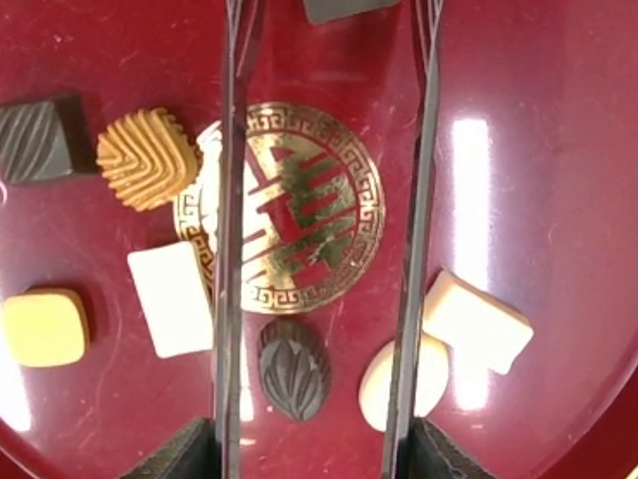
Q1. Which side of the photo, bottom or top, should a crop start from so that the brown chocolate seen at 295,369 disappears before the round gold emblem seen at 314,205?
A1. bottom

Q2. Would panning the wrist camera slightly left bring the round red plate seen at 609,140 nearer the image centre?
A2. no

